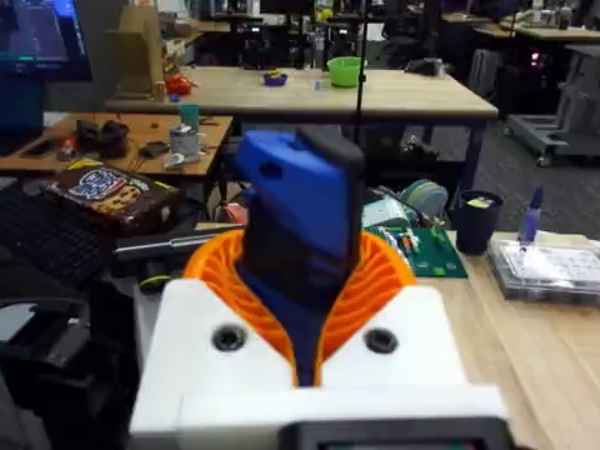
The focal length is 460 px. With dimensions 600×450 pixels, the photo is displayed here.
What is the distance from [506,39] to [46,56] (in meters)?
3.627

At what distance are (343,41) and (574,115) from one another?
5.689 ft

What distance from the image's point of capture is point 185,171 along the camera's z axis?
132.1cm

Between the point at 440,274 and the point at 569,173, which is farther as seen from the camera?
the point at 569,173

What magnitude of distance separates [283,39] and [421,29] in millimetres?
1582

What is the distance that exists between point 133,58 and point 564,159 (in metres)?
2.867

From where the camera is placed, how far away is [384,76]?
8.722 feet

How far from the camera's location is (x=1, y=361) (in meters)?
0.345

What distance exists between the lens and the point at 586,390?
1.822 feet

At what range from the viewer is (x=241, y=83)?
2.481 meters

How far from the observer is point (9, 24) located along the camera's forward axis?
64.14 inches

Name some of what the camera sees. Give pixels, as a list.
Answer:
- thick blue handle (299, 238)

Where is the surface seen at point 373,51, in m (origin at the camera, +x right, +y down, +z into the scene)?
(0.598, -1.421, 3.738)

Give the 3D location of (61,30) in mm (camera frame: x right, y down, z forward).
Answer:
(-857, -701, 1617)

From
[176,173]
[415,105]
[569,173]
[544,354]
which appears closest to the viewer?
[544,354]

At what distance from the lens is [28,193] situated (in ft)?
3.245

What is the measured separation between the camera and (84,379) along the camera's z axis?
1.109 ft
